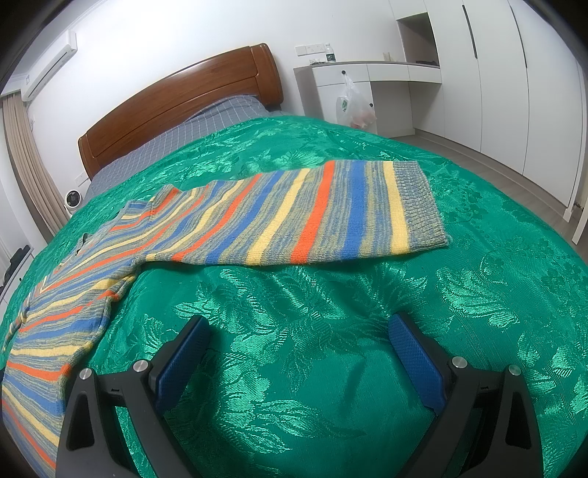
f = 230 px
| farther from camera (the point at <390, 105> vs the point at <258, 152>) | The point at <390, 105> |
| the point at <161, 175> depth estimate | 18 inches |
| Euclidean distance the point at <258, 152> to the point at <154, 83> | 68 inches |
| estimated 3D distance, the point at <462, 195> to the point at <390, 105> | 87 inches |
| depth at the point at <462, 195> | 5 inches |
| nearer the camera, the point at <264, 152> or the point at <154, 83> | The point at <264, 152> |
| the point at <157, 341> range from camera | 4 inches |
